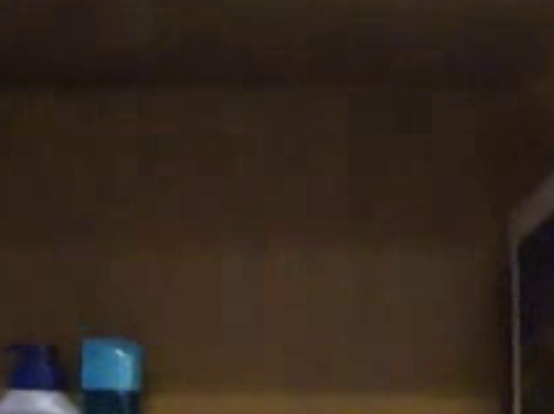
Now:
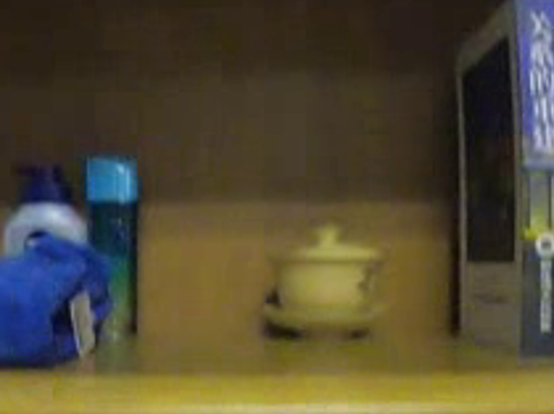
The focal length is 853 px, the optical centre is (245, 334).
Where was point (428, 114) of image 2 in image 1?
[478, 295]
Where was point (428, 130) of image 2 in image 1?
[477, 314]
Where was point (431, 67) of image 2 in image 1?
[481, 240]
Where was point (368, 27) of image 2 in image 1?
[411, 192]
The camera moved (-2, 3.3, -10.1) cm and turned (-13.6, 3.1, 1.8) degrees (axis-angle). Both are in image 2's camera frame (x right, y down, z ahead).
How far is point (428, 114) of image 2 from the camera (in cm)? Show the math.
Same point in image 1: (478, 295)
Lens distortion: too large to triangulate
Estimated depth ≈ 74.0 cm
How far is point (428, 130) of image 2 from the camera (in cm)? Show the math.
Same point in image 1: (477, 314)
Lens distortion: too large to triangulate
Estimated depth ≈ 74.2 cm
